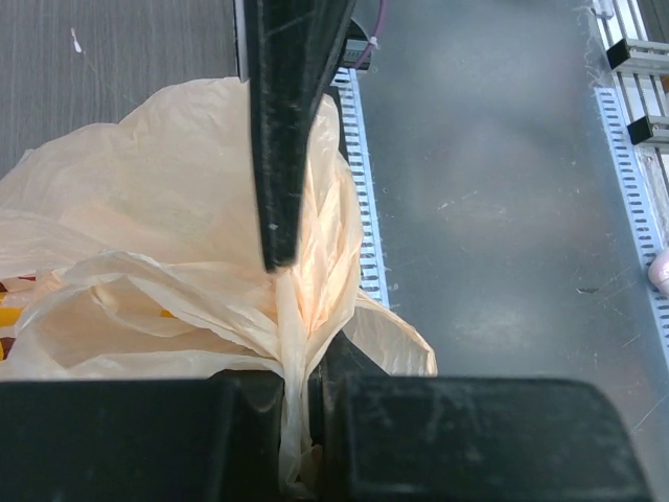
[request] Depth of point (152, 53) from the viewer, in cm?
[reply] 43.3 centimeters
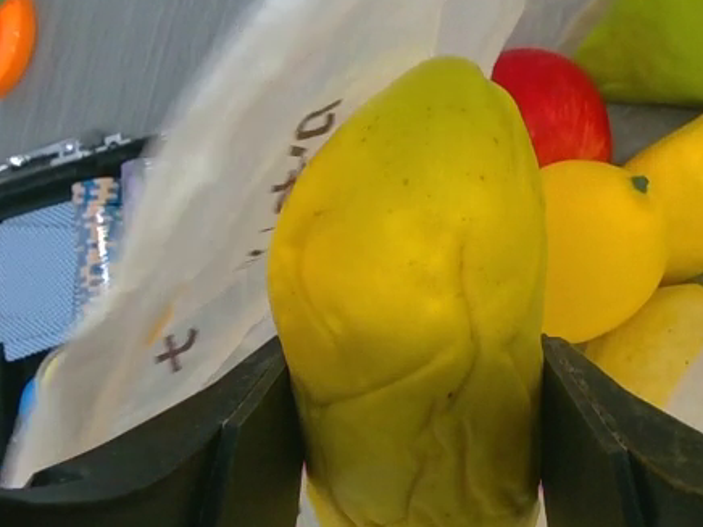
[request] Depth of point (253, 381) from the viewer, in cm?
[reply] 11.3 centimeters
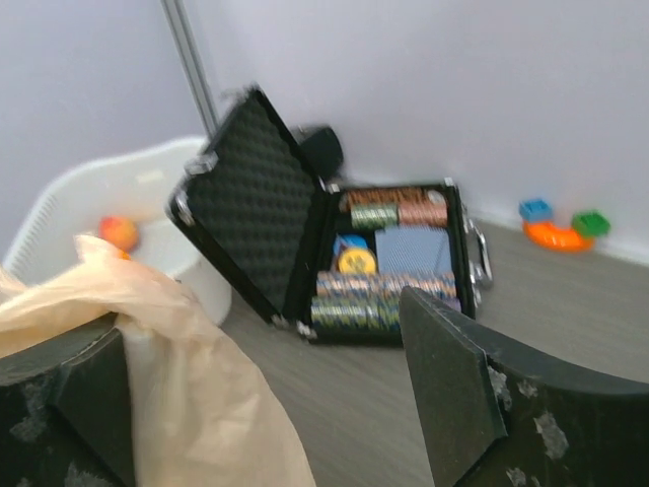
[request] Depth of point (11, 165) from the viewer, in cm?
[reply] 69.2 centimeters
